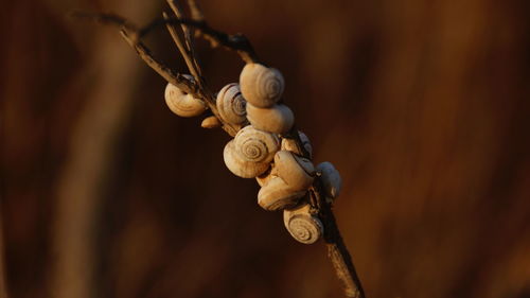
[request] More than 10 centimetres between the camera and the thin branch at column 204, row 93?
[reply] yep
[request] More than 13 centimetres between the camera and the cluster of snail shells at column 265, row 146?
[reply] yep
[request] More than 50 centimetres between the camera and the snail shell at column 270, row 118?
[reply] nope
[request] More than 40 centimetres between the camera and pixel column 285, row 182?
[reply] nope
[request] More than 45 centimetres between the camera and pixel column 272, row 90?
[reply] nope
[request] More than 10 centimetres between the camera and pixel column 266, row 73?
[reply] yep
